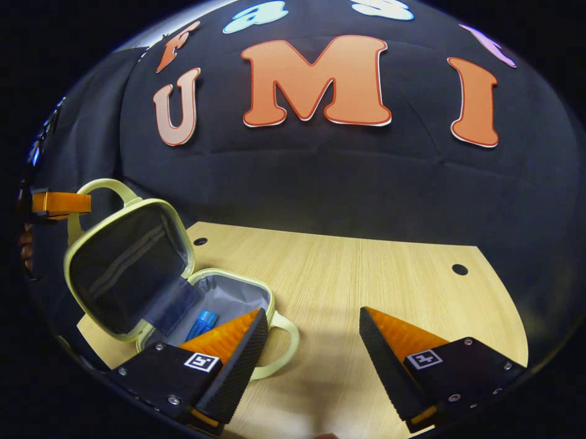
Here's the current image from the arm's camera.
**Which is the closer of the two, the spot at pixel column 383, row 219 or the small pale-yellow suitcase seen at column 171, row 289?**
The small pale-yellow suitcase seen at column 171, row 289.

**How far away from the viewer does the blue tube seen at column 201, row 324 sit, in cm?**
30.5 centimeters.

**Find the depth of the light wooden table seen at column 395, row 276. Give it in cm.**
43.5 centimeters.

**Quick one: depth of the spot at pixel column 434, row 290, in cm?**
36.7 centimeters.

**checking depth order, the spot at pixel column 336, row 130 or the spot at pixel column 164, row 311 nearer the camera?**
The spot at pixel column 164, row 311.

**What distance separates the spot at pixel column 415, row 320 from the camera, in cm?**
30.6 centimeters.

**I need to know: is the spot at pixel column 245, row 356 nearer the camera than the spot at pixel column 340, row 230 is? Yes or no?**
Yes.

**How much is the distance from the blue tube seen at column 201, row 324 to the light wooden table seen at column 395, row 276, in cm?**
45.8 centimeters.

